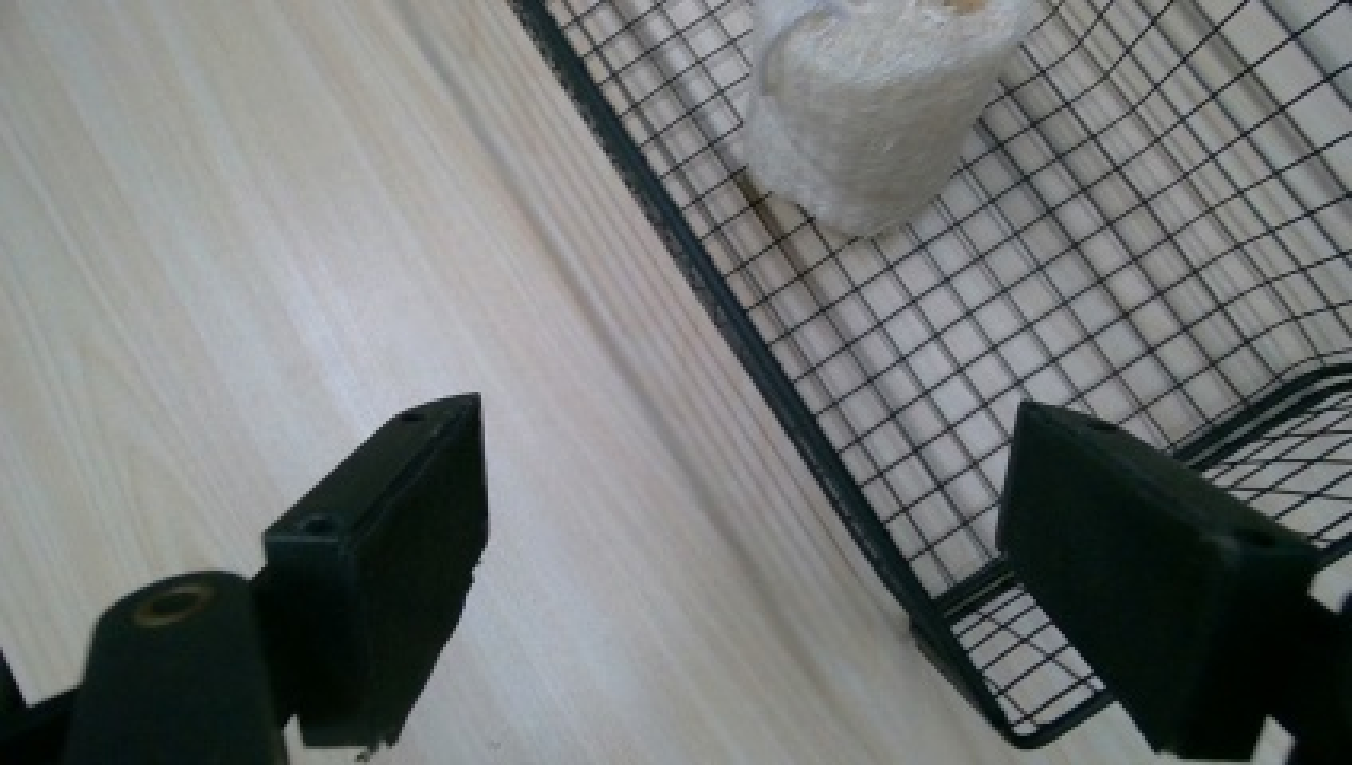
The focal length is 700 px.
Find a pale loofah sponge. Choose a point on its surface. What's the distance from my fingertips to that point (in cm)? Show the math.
Where the fingertips would meet: at (729, 422), depth ≈ 11.2 cm
Pale loofah sponge: at (875, 68), depth ≈ 13.8 cm
Forward = object depth − fingertip depth = 13.8 − 11.2 = 2.6 cm
Right of the fingertips ≈ 3.1 cm
Down from the fingertips ≈ -6.9 cm
Total distance = √(forward² + right² + down²) = √(2.6² + 3.1² + (-6.9)²) = 8.0 cm
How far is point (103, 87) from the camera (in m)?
0.250
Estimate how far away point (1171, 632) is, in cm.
6.7
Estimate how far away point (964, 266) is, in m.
0.215
